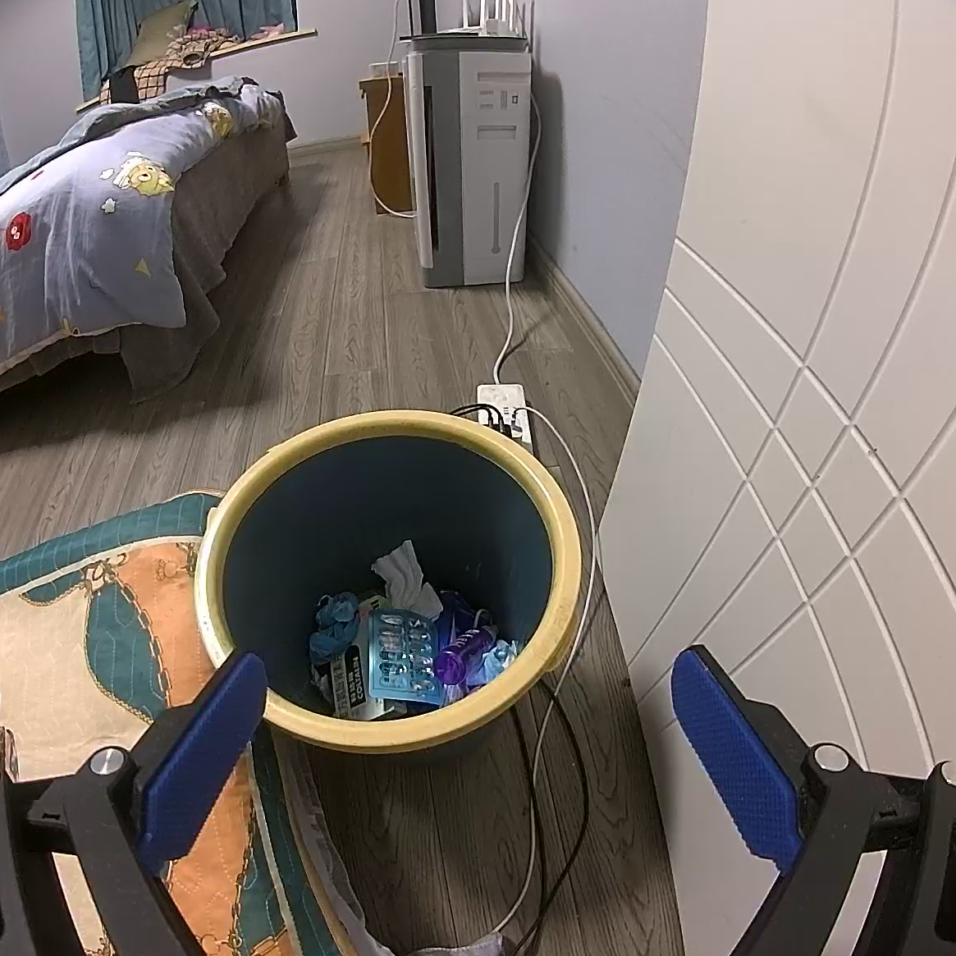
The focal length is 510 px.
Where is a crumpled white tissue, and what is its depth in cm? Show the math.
Location: (406, 575)
Edges: (390, 553), (421, 618)
Apparent size = sqrt((421 - 390)^2 + (618 - 553)^2) = 72 px
Physical size ≈ 7.3 cm
Depth = focal length * physical size / apparent size = 510 * 7.3 / 72 = 51.7 cm
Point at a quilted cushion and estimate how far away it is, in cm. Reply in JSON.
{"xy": [66, 637], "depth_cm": 30.2}
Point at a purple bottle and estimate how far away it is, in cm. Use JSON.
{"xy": [468, 653], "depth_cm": 45.7}
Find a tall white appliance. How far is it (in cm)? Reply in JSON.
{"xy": [476, 144], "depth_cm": 82.8}
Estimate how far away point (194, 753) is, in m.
0.073
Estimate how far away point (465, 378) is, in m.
0.864
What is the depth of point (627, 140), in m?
0.567
